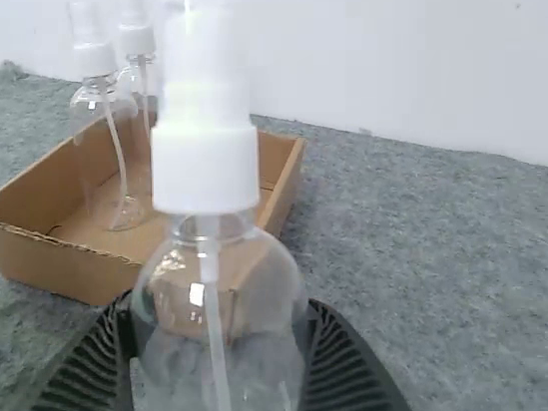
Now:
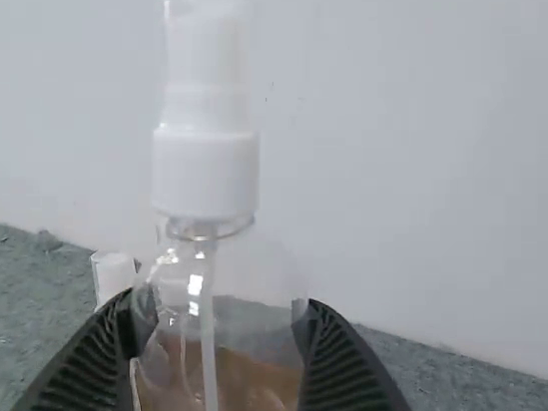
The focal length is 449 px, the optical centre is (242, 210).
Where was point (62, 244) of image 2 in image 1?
[28, 75]
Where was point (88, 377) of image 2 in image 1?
on the gripper
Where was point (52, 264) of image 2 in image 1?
[21, 89]
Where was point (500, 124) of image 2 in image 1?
out of view
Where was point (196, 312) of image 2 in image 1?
moved
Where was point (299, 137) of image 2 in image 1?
out of view
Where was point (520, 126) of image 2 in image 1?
out of view
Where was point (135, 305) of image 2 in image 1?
on the gripper
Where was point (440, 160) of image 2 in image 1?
out of view
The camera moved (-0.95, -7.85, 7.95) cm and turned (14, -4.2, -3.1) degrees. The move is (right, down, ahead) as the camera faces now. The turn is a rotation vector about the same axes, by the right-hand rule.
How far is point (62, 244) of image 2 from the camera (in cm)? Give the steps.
Match in image 1: (28, 75)
Lens distortion: small
Without the rotation = (28, 75) rotated by (-14, 4.2, 3.1) degrees = (79, 181)
Shift in y = 181 − 244 = -63 px
Pixels from centre = 181 − 210 = -29 px
Depth = (focal length × move down − pixels from centre × move ahead) / shift = (449 × (-7.85) − (-29) × 7.95) / (-63) = (-3524.65 − (-230.55)) / (-63) = -3294.1 / (-63) = 52.3 cm
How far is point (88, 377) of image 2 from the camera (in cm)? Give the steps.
Match in image 1: it moves with the camera, so can't triangulate
Depth by eye ≈ 9.0 cm
